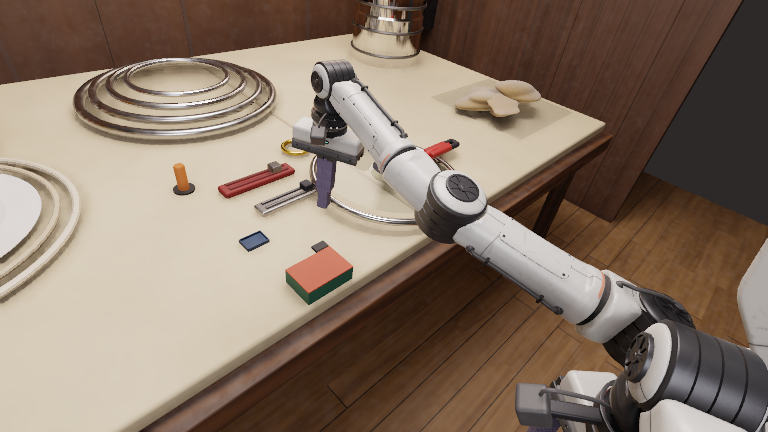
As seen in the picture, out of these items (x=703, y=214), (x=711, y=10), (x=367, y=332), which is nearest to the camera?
(x=367, y=332)

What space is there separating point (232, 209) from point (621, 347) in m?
0.98

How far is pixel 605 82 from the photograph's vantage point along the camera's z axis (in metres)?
2.35

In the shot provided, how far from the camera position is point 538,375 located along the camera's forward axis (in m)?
1.71

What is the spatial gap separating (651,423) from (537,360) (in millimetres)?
1681

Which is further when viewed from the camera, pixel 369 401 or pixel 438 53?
pixel 438 53

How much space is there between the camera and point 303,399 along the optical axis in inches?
60.08

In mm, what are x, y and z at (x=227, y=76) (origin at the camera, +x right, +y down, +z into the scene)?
(-623, -555, 1617)

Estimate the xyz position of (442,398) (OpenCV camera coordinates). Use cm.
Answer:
(22.9, 71.3, 158.7)

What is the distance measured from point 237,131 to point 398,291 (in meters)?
0.88

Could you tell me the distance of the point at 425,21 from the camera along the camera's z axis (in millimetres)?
2936

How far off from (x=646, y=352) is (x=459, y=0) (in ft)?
9.86

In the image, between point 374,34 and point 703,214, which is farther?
point 703,214

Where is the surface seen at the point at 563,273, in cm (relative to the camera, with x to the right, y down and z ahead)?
(23.3, 7.5, 52.8)

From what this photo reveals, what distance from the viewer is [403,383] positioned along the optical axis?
1.62 meters

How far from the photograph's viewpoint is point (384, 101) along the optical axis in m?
1.86

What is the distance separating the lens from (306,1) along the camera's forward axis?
257.8cm

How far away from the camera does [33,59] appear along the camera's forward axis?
179.9cm

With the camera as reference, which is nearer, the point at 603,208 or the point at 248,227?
the point at 248,227

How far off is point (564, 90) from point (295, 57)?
163.6 centimetres

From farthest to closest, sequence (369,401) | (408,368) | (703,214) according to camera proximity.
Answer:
(703,214) → (408,368) → (369,401)

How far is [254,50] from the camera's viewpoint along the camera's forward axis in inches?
87.14

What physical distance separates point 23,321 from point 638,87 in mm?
2717
